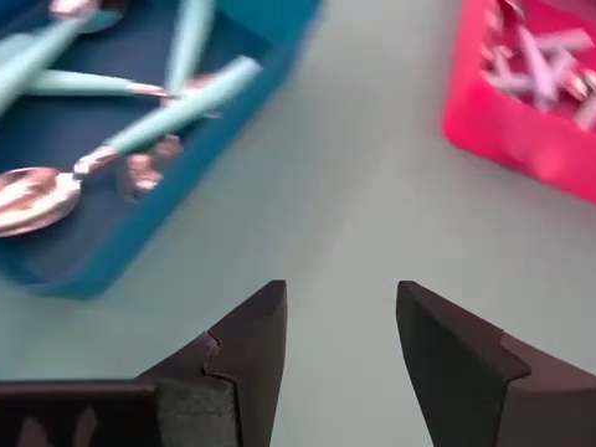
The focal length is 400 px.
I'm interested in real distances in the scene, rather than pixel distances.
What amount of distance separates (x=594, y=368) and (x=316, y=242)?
8.40 inches

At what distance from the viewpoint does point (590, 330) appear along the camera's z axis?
0.282 m

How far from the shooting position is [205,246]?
0.249m

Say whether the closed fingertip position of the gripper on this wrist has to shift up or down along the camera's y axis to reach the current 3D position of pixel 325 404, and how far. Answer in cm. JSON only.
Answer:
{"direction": "down", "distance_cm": 8.4}

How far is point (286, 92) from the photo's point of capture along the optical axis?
0.305 metres

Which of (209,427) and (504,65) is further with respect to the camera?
(504,65)

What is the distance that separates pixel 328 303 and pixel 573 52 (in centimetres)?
36.8

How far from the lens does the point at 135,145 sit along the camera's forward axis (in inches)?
9.81

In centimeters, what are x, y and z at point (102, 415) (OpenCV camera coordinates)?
(-1.8, 1.7, 3.6)

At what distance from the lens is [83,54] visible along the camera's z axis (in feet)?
0.914

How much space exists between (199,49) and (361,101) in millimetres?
129

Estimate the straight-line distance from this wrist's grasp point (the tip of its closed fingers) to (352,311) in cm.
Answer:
14.9

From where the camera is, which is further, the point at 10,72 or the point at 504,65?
the point at 504,65

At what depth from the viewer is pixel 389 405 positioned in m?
0.236

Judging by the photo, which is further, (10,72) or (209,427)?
(10,72)

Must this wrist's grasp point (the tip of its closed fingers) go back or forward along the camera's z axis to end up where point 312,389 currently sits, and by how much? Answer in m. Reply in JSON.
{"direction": "forward", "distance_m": 0.122}

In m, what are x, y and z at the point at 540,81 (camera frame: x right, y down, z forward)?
(0.212, -0.124, 0.344)

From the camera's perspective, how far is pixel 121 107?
0.269 m

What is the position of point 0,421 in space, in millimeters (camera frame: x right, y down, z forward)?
(-27, 18, 37)

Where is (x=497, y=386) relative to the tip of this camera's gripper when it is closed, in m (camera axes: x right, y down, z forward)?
(0.018, 0.005, -0.050)

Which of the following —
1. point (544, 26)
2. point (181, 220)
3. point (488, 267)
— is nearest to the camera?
point (181, 220)

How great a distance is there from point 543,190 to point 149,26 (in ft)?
1.090

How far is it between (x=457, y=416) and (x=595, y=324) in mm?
285

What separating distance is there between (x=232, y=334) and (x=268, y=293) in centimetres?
2.3

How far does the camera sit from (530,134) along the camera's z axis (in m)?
0.278

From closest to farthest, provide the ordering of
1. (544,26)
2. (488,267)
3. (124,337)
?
(124,337) → (488,267) → (544,26)

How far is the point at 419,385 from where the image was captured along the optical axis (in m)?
0.089
